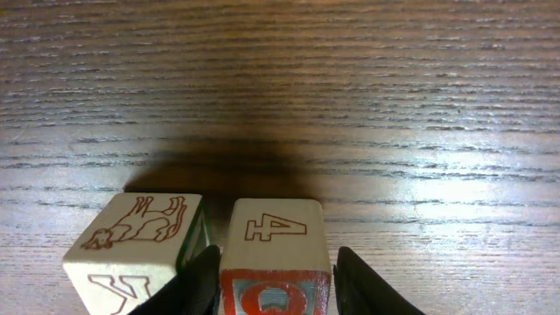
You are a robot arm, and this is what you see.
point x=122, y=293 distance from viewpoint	7.9 cm.
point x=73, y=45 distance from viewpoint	7.8 cm.
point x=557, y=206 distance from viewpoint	10.0 cm.
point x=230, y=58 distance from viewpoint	7.9 cm.
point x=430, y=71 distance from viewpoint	7.9 cm.
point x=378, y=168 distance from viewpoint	9.4 cm.
